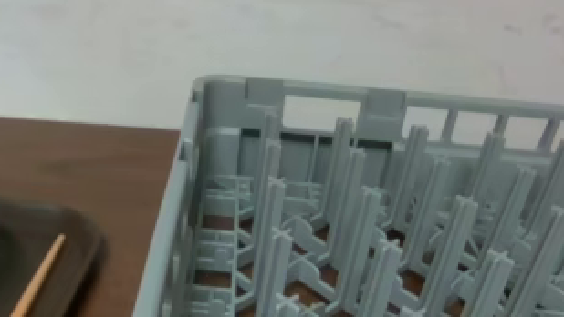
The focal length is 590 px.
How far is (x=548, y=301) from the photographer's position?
1.297 ft

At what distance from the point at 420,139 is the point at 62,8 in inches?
13.61

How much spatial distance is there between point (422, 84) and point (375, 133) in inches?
6.92

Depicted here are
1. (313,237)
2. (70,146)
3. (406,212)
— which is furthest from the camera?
(70,146)

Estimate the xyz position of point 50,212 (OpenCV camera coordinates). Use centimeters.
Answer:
(-17.3, 4.0, 42.2)

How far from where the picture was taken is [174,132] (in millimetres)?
604

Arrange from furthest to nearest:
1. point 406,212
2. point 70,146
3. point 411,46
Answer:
point 411,46
point 70,146
point 406,212

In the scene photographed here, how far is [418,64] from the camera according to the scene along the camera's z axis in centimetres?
60.5

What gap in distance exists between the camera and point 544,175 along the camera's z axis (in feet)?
1.494

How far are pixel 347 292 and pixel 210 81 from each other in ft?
0.598

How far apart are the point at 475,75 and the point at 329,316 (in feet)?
1.132

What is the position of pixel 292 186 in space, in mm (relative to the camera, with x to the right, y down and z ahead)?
(7, 23, 469)

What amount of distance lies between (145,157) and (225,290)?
22.5cm

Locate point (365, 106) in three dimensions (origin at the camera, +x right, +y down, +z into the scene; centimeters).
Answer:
(5.9, -3.7, 45.4)

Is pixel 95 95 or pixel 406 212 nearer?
pixel 406 212

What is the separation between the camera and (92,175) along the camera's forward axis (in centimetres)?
49.9

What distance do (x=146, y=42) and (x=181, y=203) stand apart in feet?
1.043

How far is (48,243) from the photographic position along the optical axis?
1.292 ft

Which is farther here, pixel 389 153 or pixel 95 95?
pixel 95 95

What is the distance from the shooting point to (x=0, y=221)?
0.409 metres

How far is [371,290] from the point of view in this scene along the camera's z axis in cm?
30.6

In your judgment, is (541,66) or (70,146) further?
(541,66)

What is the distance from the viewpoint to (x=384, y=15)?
582mm
